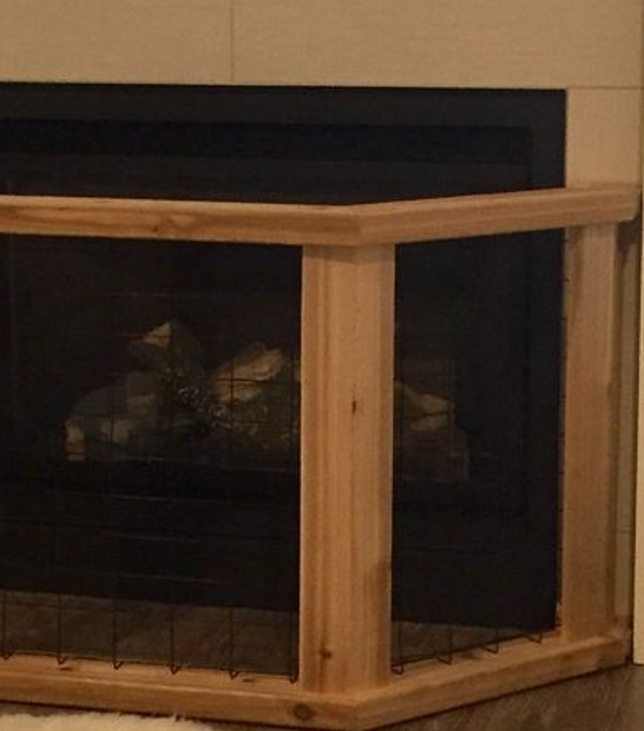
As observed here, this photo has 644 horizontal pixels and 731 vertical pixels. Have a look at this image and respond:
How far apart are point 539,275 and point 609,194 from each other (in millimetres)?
194

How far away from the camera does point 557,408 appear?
2.74 m

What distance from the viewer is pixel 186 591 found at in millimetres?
2846

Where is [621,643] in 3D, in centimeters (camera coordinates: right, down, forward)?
(41, 38, 266)

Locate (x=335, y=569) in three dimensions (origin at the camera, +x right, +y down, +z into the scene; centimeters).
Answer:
(2, 25, 240)

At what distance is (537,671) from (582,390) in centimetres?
38

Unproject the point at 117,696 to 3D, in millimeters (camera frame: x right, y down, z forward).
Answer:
(-261, 423, 2482)

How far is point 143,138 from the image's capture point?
282 cm

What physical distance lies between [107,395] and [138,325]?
0.15 meters

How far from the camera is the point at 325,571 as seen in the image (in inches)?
94.8

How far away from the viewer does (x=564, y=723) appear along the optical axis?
8.08 ft

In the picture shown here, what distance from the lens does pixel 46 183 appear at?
9.44 feet

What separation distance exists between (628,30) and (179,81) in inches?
25.1

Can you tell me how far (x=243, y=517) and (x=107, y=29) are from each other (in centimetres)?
73

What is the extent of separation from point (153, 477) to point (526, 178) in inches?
27.2

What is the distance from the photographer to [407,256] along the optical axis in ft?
8.82

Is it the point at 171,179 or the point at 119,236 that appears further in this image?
the point at 171,179

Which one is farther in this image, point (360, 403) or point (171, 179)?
point (171, 179)

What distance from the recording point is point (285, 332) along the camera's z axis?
2.71m

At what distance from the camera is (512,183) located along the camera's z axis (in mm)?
2708
